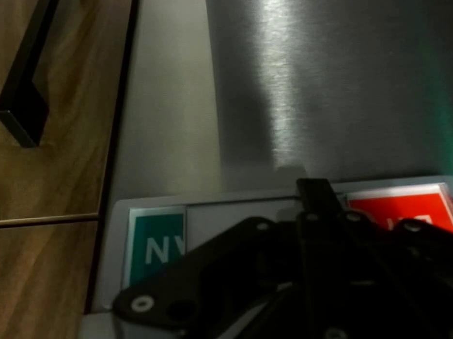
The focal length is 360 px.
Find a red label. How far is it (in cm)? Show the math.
Location: (421, 206)
Edge pixels: (351, 207), (449, 214)
Apparent size = sqrt((449 - 351)**2 + (214 - 207)**2) = 98 px
Real size ~ 4.9 cm
Depth = focal length * real size / apparent size = 360 * 4.9 / 98 = 18.0 cm
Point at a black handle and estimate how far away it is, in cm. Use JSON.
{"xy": [21, 110], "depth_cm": 21.5}
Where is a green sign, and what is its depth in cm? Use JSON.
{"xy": [157, 245], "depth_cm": 16.6}
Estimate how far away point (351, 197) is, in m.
0.18
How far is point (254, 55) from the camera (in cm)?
25.1
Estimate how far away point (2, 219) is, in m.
0.20
